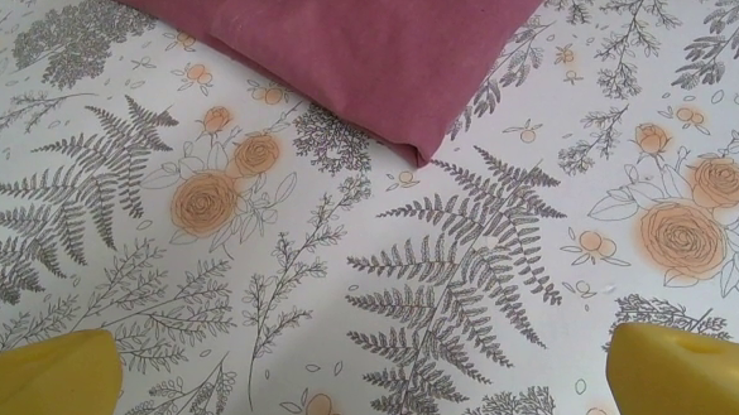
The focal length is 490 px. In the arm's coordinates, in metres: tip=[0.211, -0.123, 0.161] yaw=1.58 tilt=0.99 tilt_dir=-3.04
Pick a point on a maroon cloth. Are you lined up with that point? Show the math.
Maroon cloth: at (387, 24)
Going straight down, the gripper lands at: (404, 411)
Offset right in the picture: about 0.002 m
Offset up in the picture: about 0.222 m
Picture right, in the arm's axes = (cos(yaw), sin(yaw)) = (cos(1.58), sin(1.58)) = (-0.009, 1.000)
Picture up, in the arm's axes = (-sin(yaw), cos(yaw)) = (-1.000, -0.009)
Move = offset right * picture right + offset up * picture up = 0.002 * (-0.009, 1.000) + 0.222 * (-1.000, -0.009) = (-0.222, 0.000) m
Goal = tip + move = (0.211, -0.123) + (-0.222, 0.000) = (-0.011, -0.123) m
Length of the move = sqrt((-0.222)^2 + 0.000^2) = 0.222 m
Lined up (within 0.02 m)? 0.222 >= 0.02, so no
